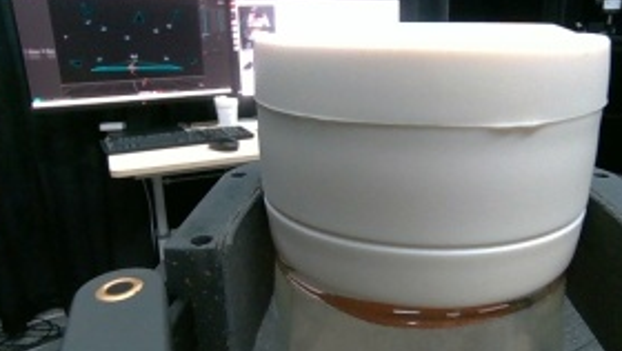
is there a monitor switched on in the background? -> yes, it's on
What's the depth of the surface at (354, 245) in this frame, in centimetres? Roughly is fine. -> 6 centimetres
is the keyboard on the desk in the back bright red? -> No, the keyboard on the desk is black.
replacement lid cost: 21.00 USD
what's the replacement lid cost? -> 21.00 USD
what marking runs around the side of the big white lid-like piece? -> thin horizontal ridge lines
